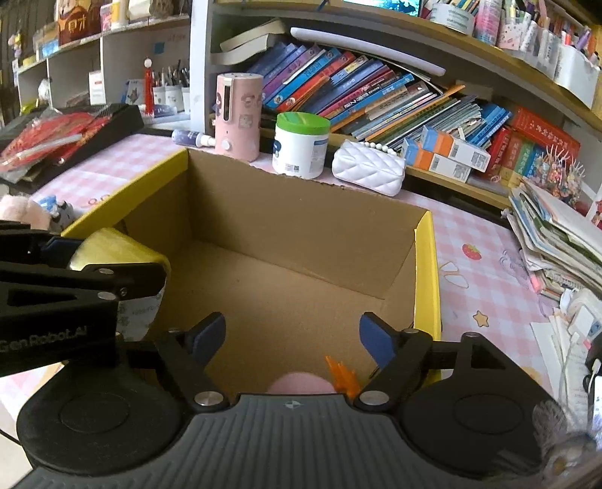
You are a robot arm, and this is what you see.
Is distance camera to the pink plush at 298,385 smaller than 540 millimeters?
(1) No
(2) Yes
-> 2
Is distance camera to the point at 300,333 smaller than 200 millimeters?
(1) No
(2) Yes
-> 1
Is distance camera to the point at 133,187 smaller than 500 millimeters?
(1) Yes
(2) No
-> 1
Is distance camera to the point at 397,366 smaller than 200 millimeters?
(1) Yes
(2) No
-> 1
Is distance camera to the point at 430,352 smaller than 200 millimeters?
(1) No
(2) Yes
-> 2
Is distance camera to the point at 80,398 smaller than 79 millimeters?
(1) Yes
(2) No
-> 1
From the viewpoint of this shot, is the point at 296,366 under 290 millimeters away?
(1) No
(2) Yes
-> 2
